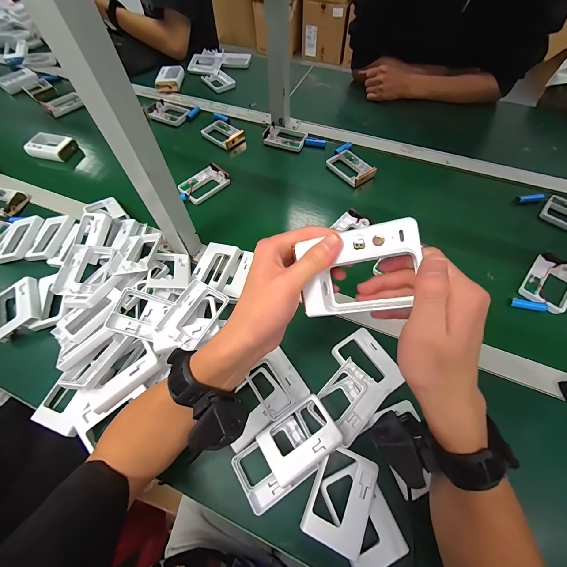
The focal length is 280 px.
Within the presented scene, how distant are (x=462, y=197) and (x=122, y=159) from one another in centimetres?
64.6

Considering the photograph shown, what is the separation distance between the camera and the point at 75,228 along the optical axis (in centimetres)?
52.9

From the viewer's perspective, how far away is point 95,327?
408 mm

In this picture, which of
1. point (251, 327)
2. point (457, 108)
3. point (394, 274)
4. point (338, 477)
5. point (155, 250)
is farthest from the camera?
point (457, 108)

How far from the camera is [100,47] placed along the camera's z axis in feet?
0.82

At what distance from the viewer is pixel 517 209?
573 millimetres

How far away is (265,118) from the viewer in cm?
73.9

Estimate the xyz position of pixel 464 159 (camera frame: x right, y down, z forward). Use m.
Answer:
(0.425, -0.291, 0.648)

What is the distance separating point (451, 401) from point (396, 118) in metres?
0.84

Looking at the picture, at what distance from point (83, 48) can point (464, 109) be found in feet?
2.88

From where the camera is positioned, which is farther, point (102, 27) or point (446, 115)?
point (446, 115)

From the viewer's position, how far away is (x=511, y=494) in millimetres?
234

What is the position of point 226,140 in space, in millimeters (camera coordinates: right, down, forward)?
(-137, -345, 665)

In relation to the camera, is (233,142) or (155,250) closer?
(155,250)

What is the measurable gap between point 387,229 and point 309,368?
0.867 feet

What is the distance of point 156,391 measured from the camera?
0.903ft

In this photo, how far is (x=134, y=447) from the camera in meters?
0.27

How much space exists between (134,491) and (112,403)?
0.11 m

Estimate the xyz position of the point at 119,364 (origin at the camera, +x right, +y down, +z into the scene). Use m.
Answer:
(-0.238, 0.117, 0.401)

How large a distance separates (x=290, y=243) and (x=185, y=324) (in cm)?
24.1

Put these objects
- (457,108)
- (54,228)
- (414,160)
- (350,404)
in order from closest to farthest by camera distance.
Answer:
(350,404), (54,228), (414,160), (457,108)

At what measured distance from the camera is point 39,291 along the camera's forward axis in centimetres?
46.1

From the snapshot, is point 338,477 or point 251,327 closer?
point 251,327
